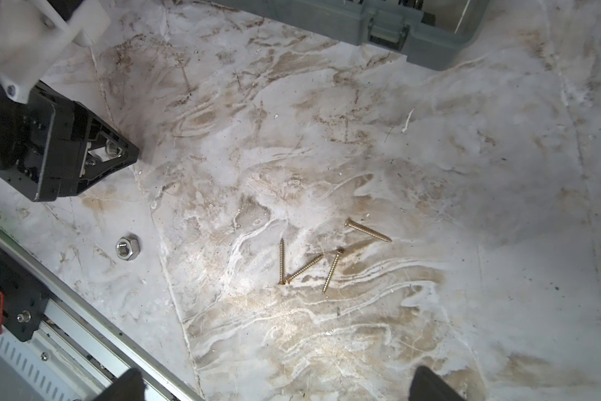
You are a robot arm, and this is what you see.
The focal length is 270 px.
would 8 centimeters of forward travel leave the gripper short of the nut at <128, 247>
True or false?

true

left/right distance from the fingertips to the nut at <128, 247>

15.6 centimeters to the left

